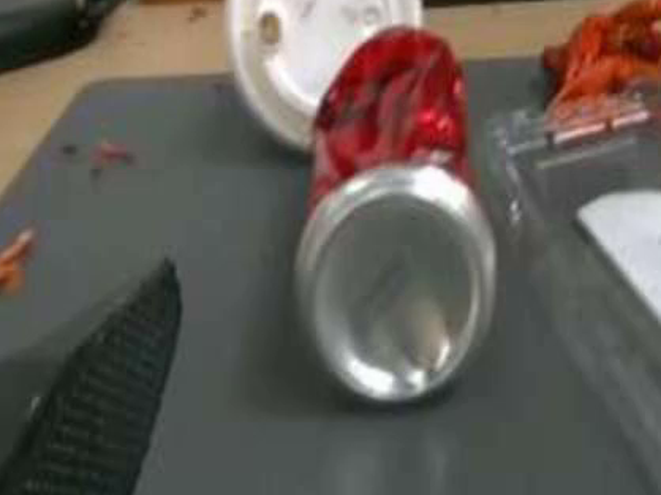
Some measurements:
What's the camera depth reading for the white-lidded blue cup at (x=324, y=7)? No need to be exact.
343 mm.
What's the distance to the crushed red can at (x=389, y=245) from the camera position? No need to be exact.
203 mm.
How far would I have to move to get from the white-lidded blue cup at (x=324, y=7) to the crushed red can at (x=389, y=245) in a straight line? No need to be exact.
162 mm.
Which has the larger depth value, the spot at (x=649, y=253) or the spot at (x=430, y=299)?
The spot at (x=649, y=253).
The spot at (x=464, y=149) — depth? No need to be exact.
261 mm.
From this vantage point, how far off is the spot at (x=266, y=217)? No need to be exact.
322 mm.
Of the two, the spot at (x=596, y=337) and the spot at (x=160, y=163), which is closest to the camera?
The spot at (x=596, y=337).
If you stretched a string from the spot at (x=596, y=337) straight to the spot at (x=266, y=217), how long would it be? No need to be exact.
144 mm.
